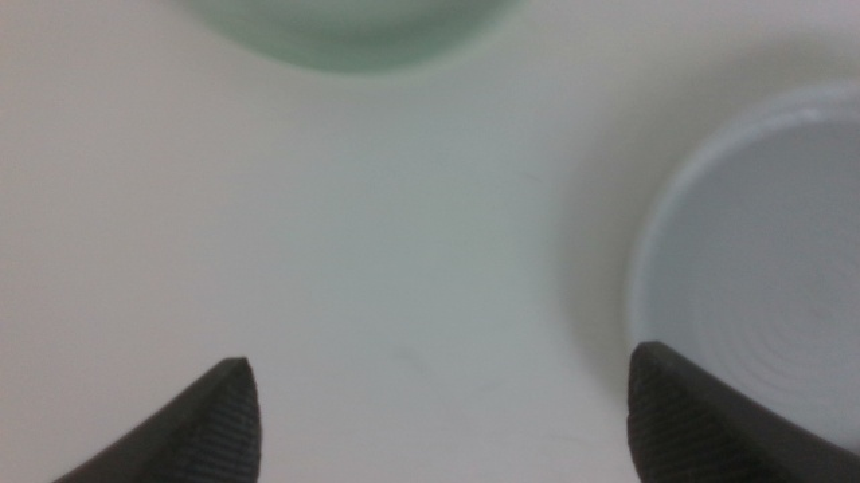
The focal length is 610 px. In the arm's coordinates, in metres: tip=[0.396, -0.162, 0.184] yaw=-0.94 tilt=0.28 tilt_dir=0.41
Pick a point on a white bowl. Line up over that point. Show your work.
White bowl: pixel (745, 281)
Where the gripper would land: (419, 280)
Offset right in the picture ≈ 0.144 m
Offset up in the picture ≈ -0.003 m
Picture right, in the arm's axes = (cos(yaw), sin(yaw)) = (cos(-0.94), sin(-0.94)) = (0.590, -0.808)
Picture up, in the arm's axes = (-sin(yaw), cos(yaw)) = (0.808, 0.590)
Move = offset right × picture right + offset up × picture up = 0.144 × (0.590, -0.808) + (-0.003) × (0.808, 0.590) = (0.083, -0.118) m
Goal = tip + move = (0.396, -0.162) + (0.083, -0.118) = (0.479, -0.280) m
Distance to move = √(0.083² + (-0.118)²) = 0.144 m
Lined up already (within 0.02 m)? 0.144 ≥ 0.02, so no
